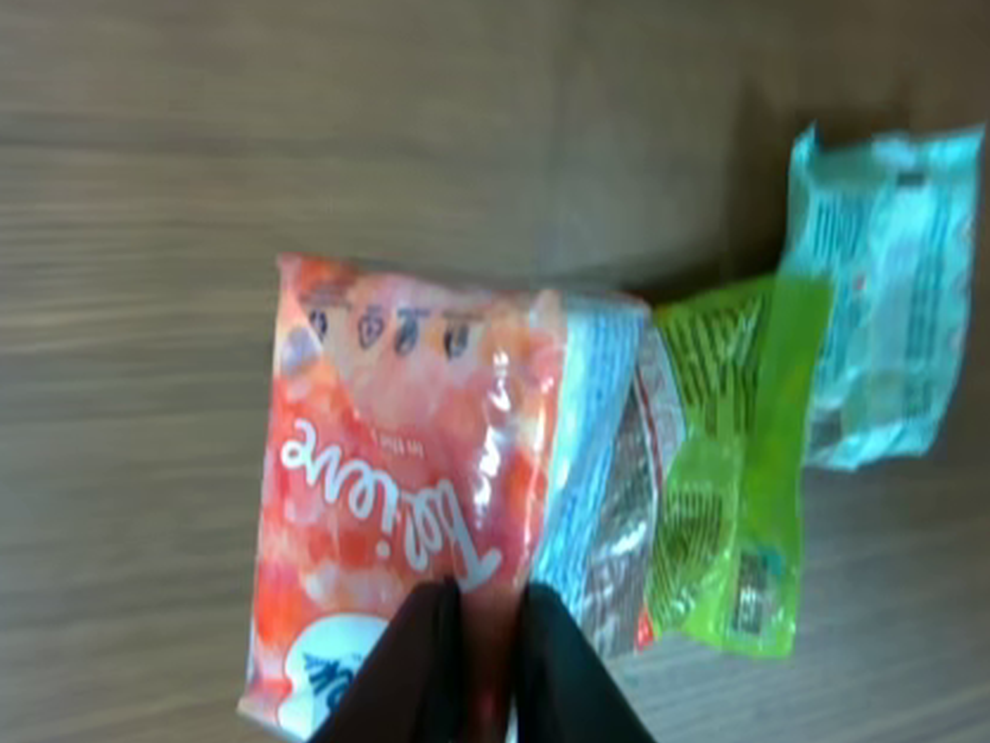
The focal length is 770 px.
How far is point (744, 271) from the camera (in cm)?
28.0
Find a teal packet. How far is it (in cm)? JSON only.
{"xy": [879, 193], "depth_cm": 26.9}
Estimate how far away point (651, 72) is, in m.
0.244
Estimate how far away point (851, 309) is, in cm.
27.7
